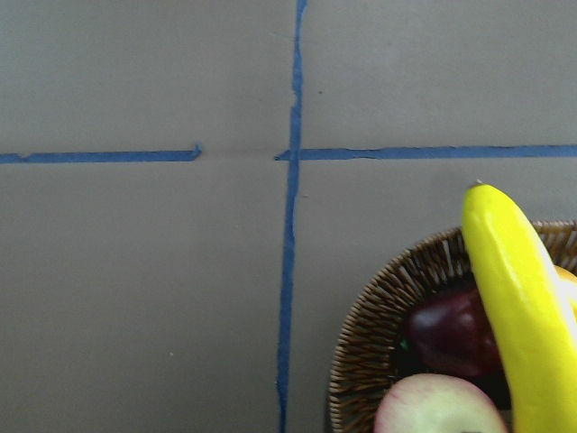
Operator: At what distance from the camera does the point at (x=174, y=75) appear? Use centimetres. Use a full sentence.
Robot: The point at (x=174, y=75) has a depth from the camera of 39.8 centimetres.
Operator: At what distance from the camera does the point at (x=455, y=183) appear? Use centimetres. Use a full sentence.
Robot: The point at (x=455, y=183) has a depth from the camera of 34.1 centimetres.
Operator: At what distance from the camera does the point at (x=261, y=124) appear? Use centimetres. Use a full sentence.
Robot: The point at (x=261, y=124) has a depth from the camera of 37.5 centimetres.
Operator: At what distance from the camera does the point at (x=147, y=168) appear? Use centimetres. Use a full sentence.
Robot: The point at (x=147, y=168) has a depth from the camera of 38.5 centimetres.
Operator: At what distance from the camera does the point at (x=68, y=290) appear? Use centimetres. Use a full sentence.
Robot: The point at (x=68, y=290) has a depth from the camera of 37.5 centimetres.
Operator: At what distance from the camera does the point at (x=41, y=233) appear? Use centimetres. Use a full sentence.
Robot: The point at (x=41, y=233) has a depth from the camera of 38.9 centimetres.
